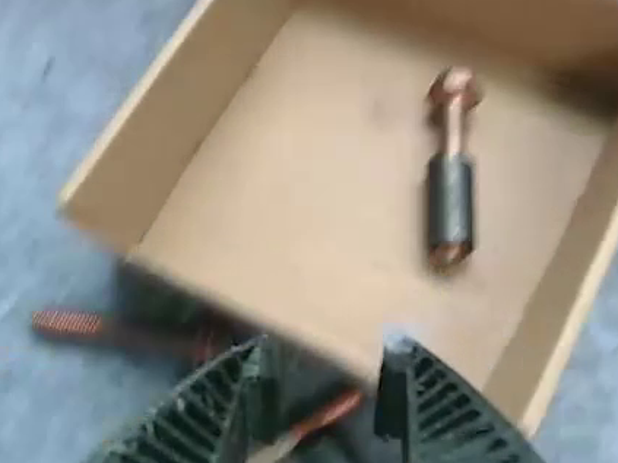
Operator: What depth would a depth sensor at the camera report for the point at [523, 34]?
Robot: 25.7 cm
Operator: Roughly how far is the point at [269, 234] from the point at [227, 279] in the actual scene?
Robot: 2.3 cm
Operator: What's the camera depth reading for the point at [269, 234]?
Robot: 24.8 cm
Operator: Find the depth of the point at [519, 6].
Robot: 24.7 cm
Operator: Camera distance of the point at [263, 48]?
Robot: 27.5 cm
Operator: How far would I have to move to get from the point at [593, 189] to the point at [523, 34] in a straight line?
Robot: 7.1 cm
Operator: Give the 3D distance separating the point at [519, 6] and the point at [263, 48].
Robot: 10.2 cm
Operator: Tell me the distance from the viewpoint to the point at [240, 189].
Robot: 25.6 cm
